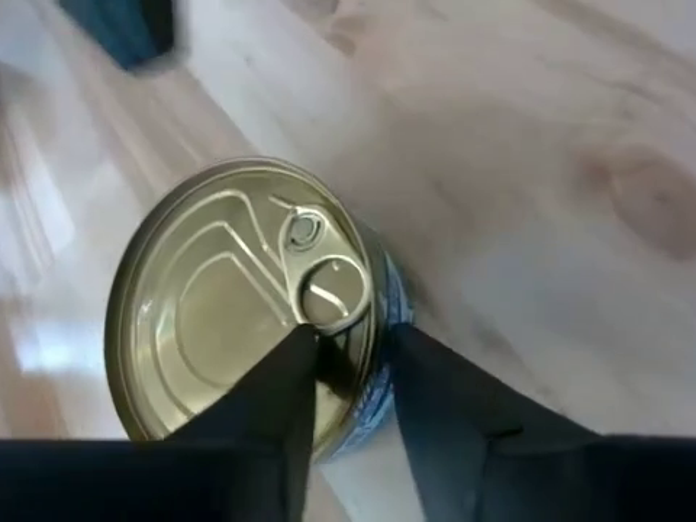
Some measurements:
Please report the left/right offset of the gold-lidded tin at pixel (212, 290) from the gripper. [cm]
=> 3.7 cm left.
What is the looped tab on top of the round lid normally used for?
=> It is normally pulled to open the lid.
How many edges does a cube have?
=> A cube has twelve edges.
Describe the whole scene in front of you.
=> A can with a shiny gold-coloured lid and a bluish label stands on a pale wooden surface with visible grain and knots. Two dark gripper fingers reach in from the bottom, on either side of the can's edge. A blurry dark teal object is partly visible at the top left.
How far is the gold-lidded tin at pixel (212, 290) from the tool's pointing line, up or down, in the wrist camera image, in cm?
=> 0.7 cm up.
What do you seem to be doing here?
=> You seem to be gripping a can by its edge, perhaps to pick it up or move it.
